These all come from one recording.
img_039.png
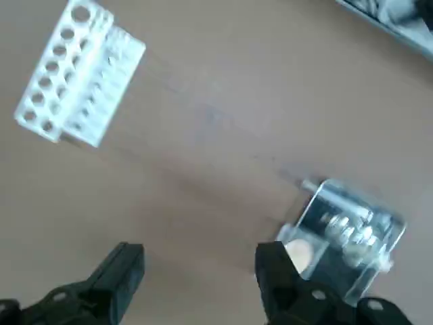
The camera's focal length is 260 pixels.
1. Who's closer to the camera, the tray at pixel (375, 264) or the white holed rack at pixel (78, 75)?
the white holed rack
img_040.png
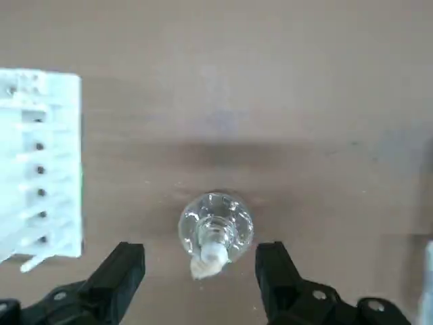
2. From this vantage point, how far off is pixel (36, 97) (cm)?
28.9 centimetres
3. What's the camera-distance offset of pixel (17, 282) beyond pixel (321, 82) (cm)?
5.5 centimetres
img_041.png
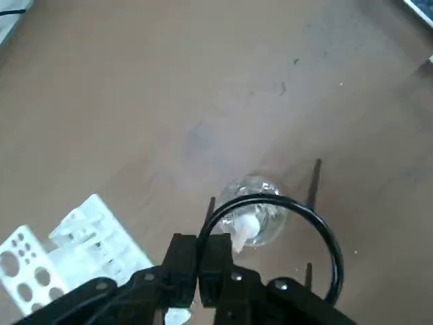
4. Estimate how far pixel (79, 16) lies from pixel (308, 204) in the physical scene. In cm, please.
39.0 centimetres
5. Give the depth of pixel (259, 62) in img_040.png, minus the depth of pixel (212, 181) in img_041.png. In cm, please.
-5.5 centimetres
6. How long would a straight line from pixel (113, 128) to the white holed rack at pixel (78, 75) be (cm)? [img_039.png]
12.2 centimetres
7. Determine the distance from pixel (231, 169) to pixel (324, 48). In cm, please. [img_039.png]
29.5 centimetres
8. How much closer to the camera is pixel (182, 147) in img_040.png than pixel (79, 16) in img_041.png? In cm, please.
5.3 centimetres
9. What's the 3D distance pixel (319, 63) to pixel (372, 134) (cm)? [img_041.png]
10.1 centimetres
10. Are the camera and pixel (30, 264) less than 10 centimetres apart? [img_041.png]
no
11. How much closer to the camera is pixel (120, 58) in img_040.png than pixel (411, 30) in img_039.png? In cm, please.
21.5 centimetres
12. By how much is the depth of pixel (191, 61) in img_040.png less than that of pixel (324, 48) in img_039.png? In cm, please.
21.9 centimetres
